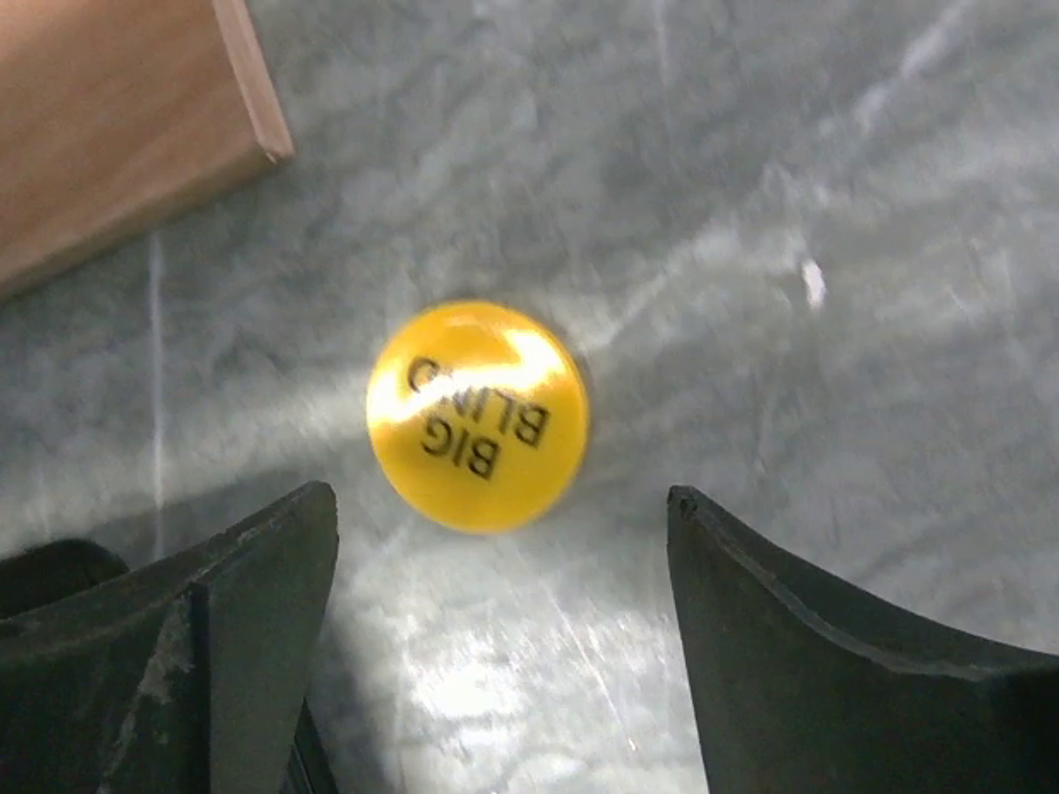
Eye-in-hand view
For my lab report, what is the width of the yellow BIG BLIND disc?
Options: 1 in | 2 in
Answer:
2 in
